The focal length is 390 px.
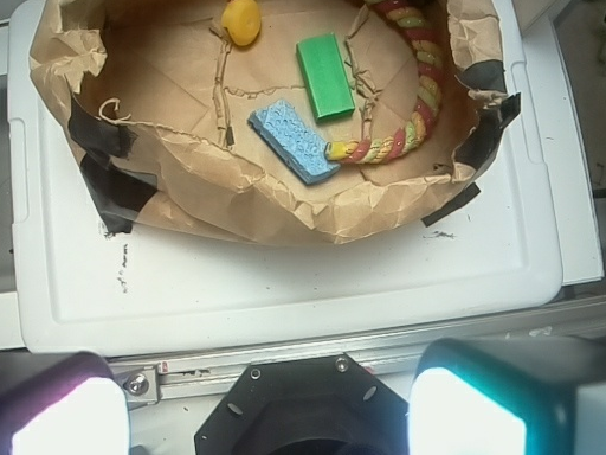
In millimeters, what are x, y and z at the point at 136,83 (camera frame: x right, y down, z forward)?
(-128, -112, 290)

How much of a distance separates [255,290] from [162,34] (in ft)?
0.694

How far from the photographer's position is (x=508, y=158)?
0.307 m

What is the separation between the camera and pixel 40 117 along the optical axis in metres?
0.282

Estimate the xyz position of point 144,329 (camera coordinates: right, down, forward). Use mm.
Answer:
(-113, 74, 270)

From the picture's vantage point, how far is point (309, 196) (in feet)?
0.953

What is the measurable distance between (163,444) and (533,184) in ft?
1.095

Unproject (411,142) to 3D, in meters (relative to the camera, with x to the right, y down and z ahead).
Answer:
(0.078, -0.061, 0.290)

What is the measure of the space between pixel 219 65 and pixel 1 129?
0.610 ft

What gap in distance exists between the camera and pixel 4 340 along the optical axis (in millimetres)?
263

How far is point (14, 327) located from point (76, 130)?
19.0 centimetres

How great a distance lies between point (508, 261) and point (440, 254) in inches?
2.01

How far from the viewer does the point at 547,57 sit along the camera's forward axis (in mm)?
321

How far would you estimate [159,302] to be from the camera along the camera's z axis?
0.273m

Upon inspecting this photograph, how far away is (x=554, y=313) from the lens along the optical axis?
0.297 m

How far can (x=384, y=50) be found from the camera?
12.14 inches

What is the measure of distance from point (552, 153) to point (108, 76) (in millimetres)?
349

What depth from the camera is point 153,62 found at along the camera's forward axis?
0.960 ft
